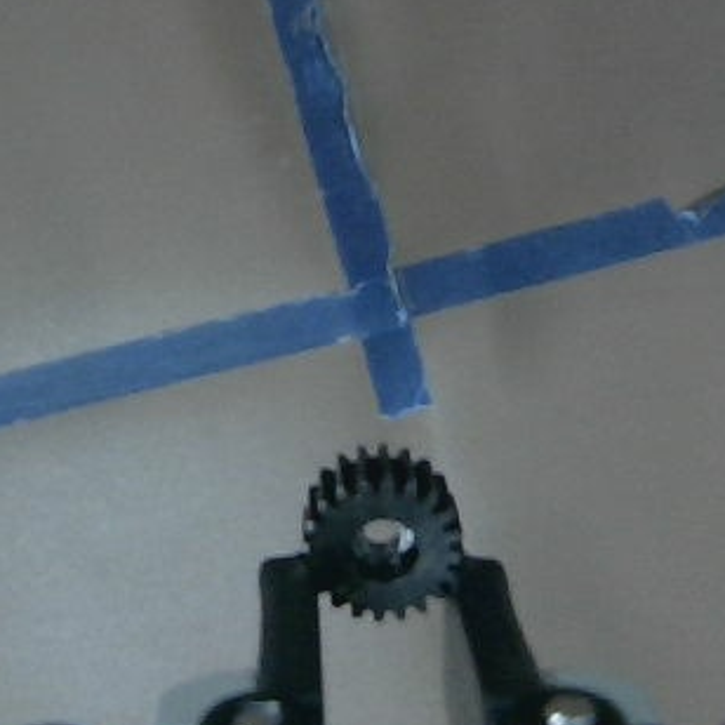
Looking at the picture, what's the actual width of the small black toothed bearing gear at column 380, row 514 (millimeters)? 21 millimetres
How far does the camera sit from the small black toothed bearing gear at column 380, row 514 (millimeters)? 149 millimetres
